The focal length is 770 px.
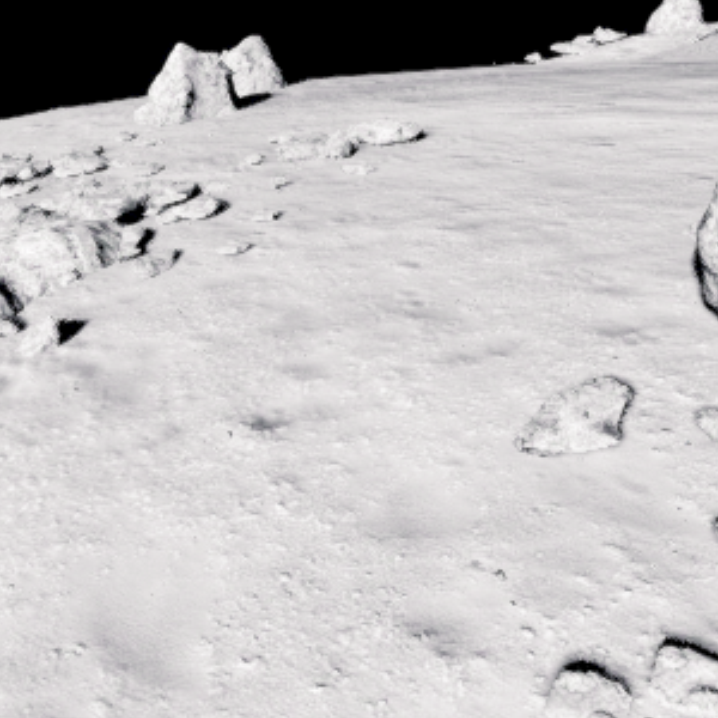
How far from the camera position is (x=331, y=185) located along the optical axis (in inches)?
642

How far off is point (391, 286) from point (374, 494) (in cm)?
472

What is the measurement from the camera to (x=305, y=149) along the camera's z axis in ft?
60.5

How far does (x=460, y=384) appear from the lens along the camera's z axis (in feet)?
28.8

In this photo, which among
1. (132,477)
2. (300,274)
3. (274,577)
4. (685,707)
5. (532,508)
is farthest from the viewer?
(300,274)

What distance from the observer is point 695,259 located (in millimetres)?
11153

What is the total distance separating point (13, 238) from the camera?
13.3 m

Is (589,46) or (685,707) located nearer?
(685,707)

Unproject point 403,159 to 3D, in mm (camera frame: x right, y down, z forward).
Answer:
(849, -4328, 17687)

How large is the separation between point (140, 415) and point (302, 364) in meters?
2.08

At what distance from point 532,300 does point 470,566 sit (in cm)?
496

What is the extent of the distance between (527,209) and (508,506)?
7.84m

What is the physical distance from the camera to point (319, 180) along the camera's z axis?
16749 mm

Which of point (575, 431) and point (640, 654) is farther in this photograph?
point (575, 431)

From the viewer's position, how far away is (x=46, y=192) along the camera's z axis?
731 inches

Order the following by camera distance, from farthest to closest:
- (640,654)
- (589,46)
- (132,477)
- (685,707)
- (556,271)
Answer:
(589,46) → (556,271) → (132,477) → (640,654) → (685,707)

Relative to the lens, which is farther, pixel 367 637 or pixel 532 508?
pixel 532 508

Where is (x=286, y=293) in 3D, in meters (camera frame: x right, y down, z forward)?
(-1.13, -0.95, 11.42)

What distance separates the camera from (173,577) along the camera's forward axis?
6.34 metres

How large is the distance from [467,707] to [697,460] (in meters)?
3.44

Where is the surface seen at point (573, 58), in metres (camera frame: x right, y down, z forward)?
(12.62, -18.12, 51.45)

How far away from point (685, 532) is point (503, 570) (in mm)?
1519

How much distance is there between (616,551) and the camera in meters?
6.41
